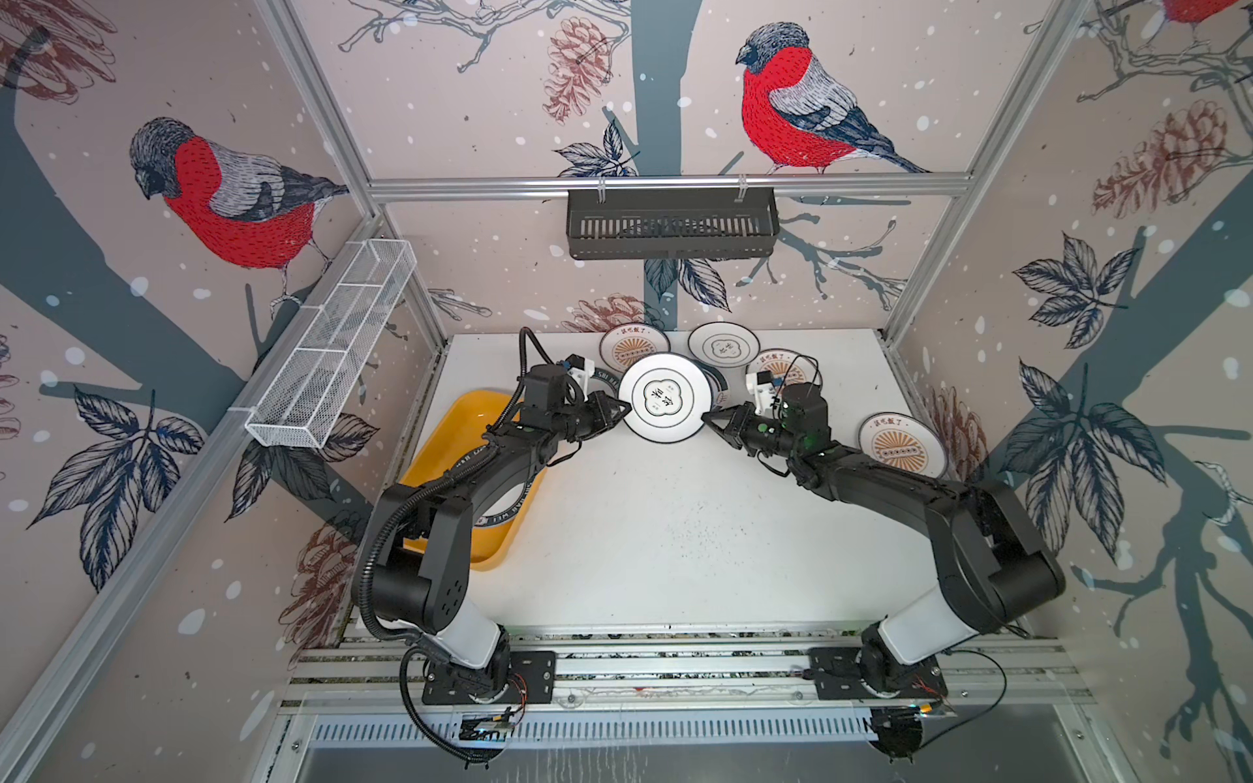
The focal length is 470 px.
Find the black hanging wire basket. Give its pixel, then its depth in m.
(602, 223), 0.952 m
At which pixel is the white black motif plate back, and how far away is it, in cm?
(717, 344), 119.9 cm
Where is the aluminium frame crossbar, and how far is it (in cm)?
(596, 185), 91.1 cm
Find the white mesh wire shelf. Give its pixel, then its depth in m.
(305, 396), 0.719 m
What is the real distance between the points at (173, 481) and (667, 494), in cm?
73.5
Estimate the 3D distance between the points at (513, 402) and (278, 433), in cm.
33.4
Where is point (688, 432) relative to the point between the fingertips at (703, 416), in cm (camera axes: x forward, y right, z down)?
-0.9, -2.9, 2.8
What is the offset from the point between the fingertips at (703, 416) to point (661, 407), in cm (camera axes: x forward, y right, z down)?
1.3, -7.6, -1.6
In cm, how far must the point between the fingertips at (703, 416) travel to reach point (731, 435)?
9.7
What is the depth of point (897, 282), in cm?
115.2
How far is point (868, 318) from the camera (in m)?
1.232
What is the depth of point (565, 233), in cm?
87.4
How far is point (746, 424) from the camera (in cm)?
78.5
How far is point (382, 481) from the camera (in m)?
1.017
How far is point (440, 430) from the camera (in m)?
0.972
